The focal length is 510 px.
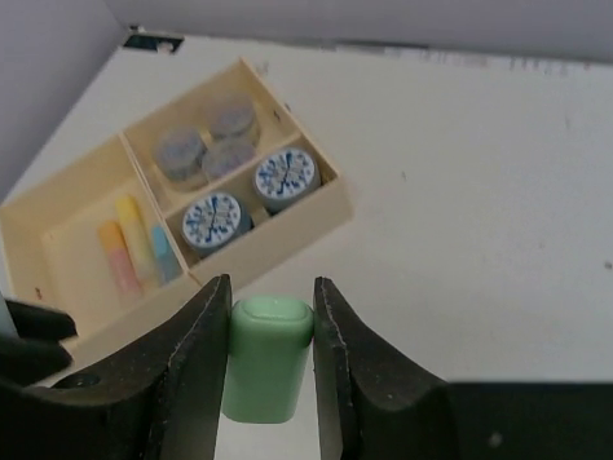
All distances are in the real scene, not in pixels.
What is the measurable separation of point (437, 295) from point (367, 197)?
13.1cm

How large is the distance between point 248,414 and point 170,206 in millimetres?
456

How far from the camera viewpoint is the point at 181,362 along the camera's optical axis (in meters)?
0.085

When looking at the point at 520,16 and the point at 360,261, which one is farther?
the point at 520,16

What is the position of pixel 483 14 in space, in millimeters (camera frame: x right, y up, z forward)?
(200, 245, 579)

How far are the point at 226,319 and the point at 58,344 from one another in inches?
6.06

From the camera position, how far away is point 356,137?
582 millimetres

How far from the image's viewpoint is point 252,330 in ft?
0.425

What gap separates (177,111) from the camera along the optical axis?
1.935 feet

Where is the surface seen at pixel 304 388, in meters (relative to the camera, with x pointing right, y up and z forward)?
(-0.002, -0.140, 0.447)

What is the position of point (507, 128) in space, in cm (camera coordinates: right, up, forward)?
(21.2, 10.7, 53.8)

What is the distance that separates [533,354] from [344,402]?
408 millimetres

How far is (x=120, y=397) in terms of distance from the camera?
63 millimetres

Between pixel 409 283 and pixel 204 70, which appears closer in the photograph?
pixel 409 283

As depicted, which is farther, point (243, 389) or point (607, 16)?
point (607, 16)

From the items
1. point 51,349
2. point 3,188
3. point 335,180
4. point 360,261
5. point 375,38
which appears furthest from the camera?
point 3,188

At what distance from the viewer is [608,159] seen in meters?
0.492

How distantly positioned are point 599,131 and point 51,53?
0.722 metres

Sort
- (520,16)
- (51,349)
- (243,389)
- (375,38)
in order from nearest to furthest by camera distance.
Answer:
1. (243,389)
2. (51,349)
3. (520,16)
4. (375,38)

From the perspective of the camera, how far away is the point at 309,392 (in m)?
0.445

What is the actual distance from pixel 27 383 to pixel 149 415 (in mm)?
197

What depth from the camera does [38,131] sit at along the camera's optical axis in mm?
741

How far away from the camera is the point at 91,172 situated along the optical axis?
1.929ft
